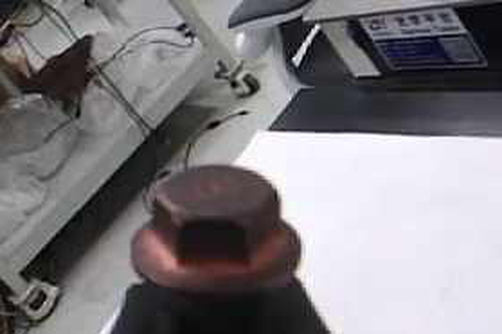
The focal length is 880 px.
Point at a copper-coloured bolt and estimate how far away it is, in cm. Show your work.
Pixel: (218, 239)
Endpoints: (216, 167), (216, 293)
Size in the image = 293 - 167 = 126 px
Actual size ≈ 1.5 cm
Depth = focal length × actual size / size in the image = 880 × 1.5 / 126 = 10.5 cm
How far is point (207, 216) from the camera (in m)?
0.095
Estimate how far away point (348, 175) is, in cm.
71.0
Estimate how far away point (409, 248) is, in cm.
60.3
